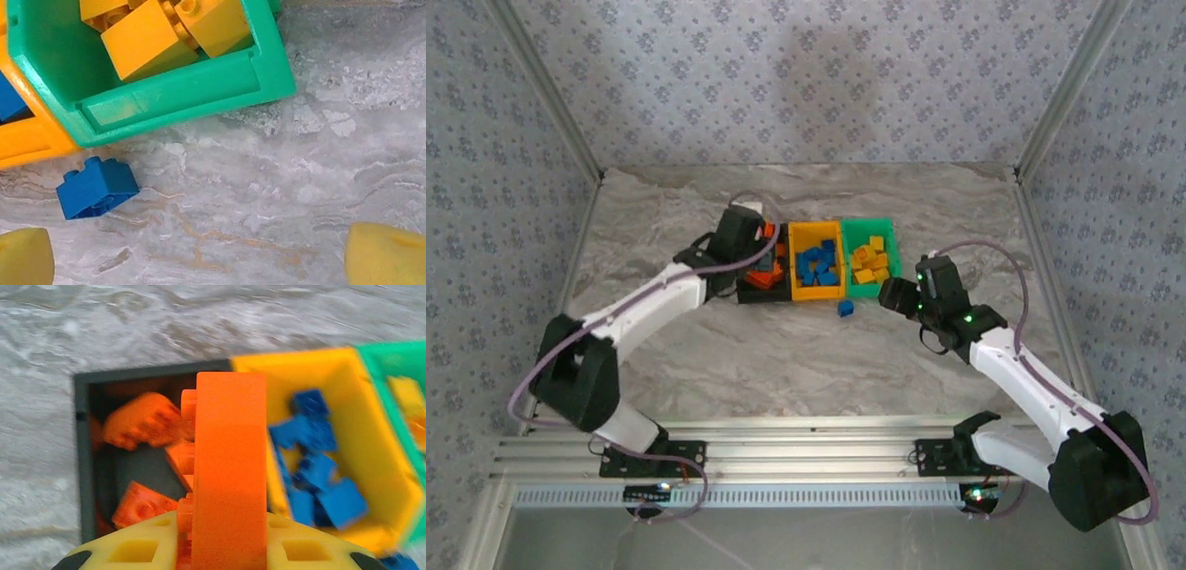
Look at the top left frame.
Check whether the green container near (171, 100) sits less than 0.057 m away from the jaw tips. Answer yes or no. No
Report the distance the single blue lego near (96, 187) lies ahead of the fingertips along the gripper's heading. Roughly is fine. 10 cm
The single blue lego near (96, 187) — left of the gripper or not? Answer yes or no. Yes
